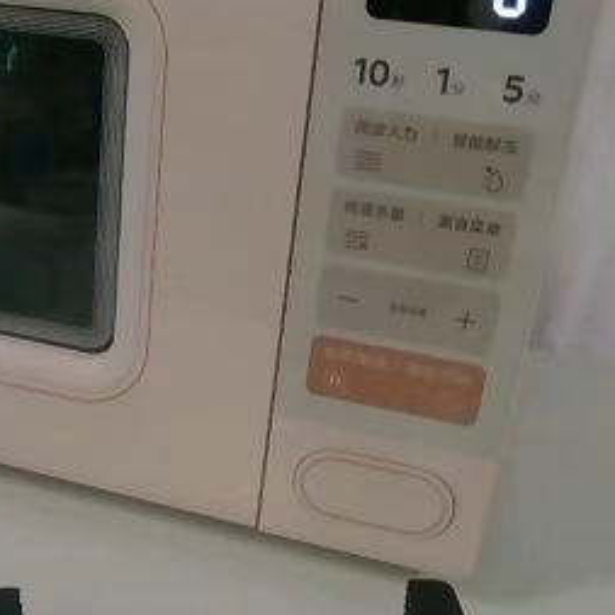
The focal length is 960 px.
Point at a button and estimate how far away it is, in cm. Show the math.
Pixel: (377, 494)
Edges: (297, 478), (454, 509)
Size in the image = sqrt((454 - 297)^2 + (509 - 478)^2) = 160 px
Real size: about 5.7 cm
Depth = focal length * real size / size in the image = 960 * 5.7 / 160 = 34.2 cm
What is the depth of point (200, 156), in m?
0.325
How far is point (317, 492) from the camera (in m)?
0.354
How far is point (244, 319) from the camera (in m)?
0.340
